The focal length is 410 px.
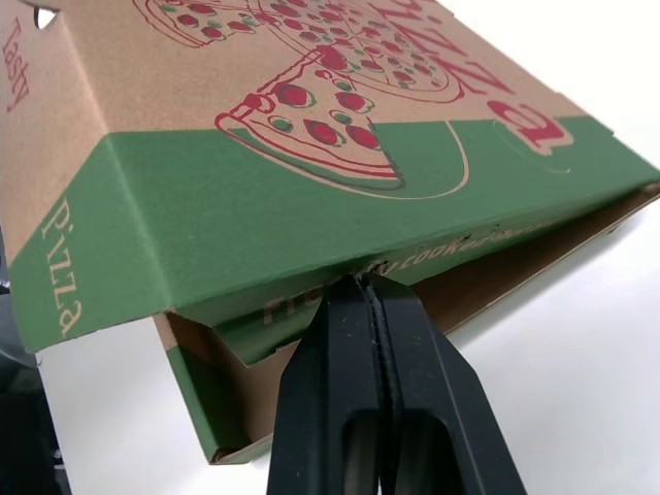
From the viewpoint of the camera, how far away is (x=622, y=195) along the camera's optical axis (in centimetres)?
16.5

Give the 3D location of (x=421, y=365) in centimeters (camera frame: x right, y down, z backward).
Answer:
(1.4, 1.9, -6.4)

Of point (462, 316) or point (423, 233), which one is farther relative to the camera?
point (462, 316)

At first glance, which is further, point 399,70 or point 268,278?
point 399,70

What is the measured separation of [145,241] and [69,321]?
26mm

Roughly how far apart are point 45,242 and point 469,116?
0.452ft

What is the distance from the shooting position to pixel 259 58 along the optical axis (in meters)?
0.121

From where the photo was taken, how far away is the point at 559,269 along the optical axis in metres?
0.192

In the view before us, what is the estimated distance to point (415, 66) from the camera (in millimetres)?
166

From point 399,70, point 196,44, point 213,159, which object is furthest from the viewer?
point 399,70

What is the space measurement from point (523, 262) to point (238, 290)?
0.499 ft

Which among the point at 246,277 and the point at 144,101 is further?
the point at 144,101

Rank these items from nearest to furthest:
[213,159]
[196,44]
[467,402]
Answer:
[467,402] < [213,159] < [196,44]

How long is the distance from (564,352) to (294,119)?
0.153 m

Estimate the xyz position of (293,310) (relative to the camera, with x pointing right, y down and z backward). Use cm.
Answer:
(-0.9, 1.4, -9.3)

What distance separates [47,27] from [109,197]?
64 millimetres

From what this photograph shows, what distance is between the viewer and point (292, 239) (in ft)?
0.253

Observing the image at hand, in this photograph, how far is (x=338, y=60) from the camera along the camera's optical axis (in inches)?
5.61

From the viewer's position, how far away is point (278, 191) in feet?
0.277

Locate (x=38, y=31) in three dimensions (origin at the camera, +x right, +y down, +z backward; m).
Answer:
(-0.077, -0.057, -0.105)

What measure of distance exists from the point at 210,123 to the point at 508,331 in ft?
0.504

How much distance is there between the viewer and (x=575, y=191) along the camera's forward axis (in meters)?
0.141

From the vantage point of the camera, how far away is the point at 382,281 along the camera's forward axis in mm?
88
